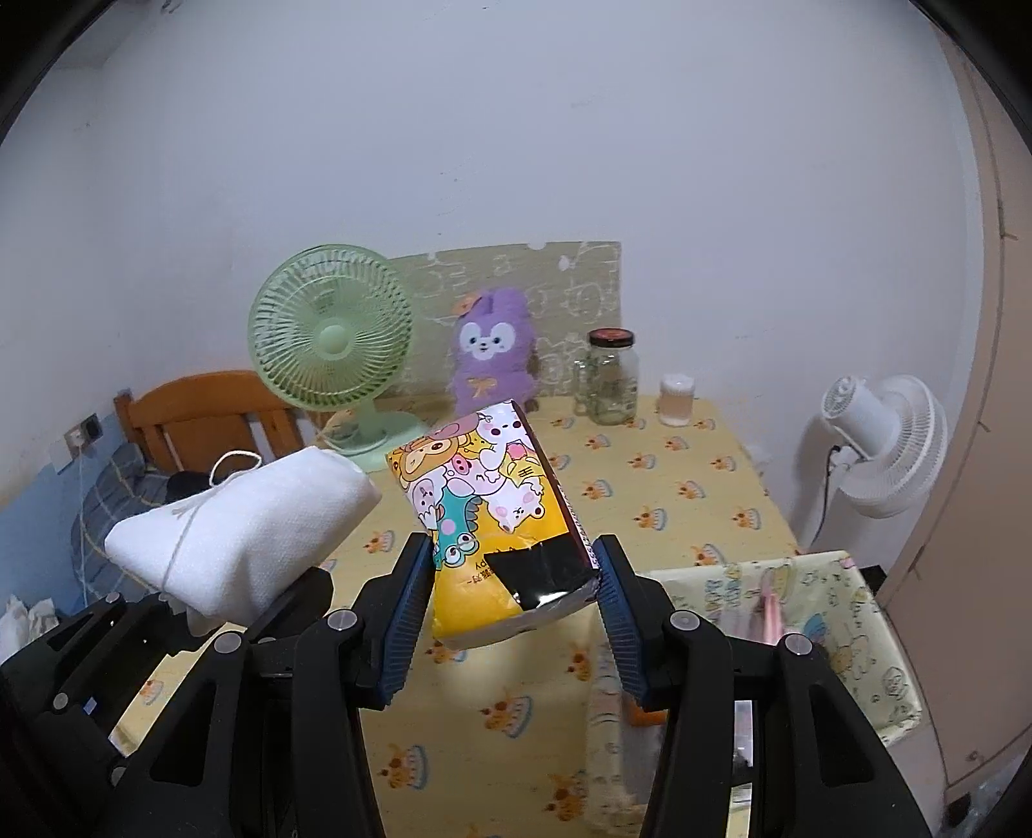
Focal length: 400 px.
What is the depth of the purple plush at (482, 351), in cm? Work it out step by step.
Physical size ~ 12.1 cm
Opposite edges: (456, 352), (531, 350)
Size in pixels = sqrt((531 - 456)**2 + (352 - 350)**2) = 75 px
Distance from the camera = focal length * physical size / size in pixels = 400 * 12.1 / 75 = 64.5 cm
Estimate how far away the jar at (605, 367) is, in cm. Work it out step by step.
Physical size ~ 15.1 cm
Opposite edges: (604, 425), (607, 328)
Size in pixels = sqrt((607 - 604)**2 + (425 - 328)**2) = 97 px
Distance from the camera = focal length * physical size / size in pixels = 400 * 15.1 / 97 = 62.3 cm
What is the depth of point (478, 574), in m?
0.099
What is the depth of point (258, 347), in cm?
40.2
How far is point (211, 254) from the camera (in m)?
0.625
